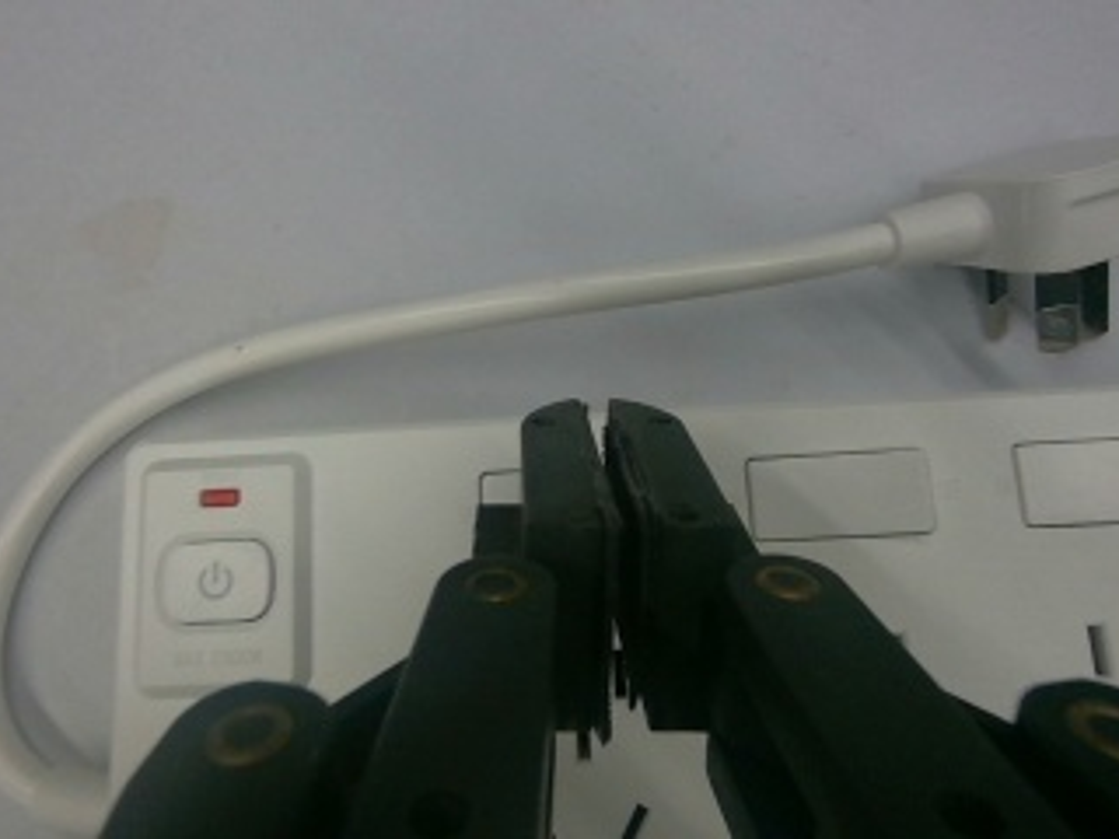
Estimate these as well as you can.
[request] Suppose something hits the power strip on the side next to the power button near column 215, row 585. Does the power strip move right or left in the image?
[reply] right
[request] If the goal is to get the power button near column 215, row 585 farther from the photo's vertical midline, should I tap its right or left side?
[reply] right
